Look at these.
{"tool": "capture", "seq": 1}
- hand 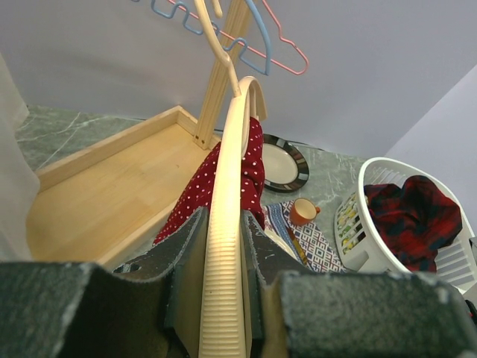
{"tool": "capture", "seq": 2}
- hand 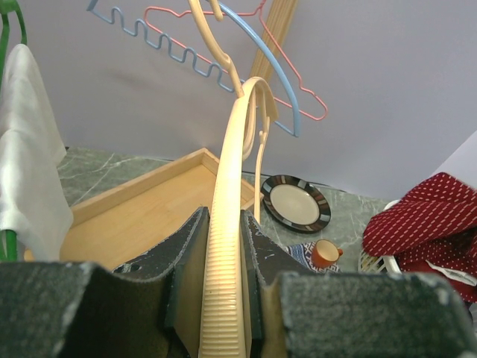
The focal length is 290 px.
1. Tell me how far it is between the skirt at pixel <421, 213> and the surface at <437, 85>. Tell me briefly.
I'd say 0.382 metres.
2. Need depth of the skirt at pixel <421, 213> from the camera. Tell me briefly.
Somewhere near 0.624 metres.
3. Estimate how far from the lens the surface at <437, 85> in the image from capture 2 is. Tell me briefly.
0.772 metres, roughly.
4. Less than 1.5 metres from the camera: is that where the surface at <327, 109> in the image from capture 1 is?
Yes
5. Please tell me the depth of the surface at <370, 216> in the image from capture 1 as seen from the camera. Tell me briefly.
Depth: 0.631 metres.
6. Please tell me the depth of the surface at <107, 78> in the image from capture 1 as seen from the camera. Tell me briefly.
Around 0.715 metres.
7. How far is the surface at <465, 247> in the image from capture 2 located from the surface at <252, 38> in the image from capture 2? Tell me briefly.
Approximately 0.653 metres.
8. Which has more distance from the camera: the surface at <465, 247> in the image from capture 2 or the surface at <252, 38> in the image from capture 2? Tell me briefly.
I'd go with the surface at <465, 247> in the image from capture 2.
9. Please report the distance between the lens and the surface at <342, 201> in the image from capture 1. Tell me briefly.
Roughly 0.812 metres from the viewpoint.
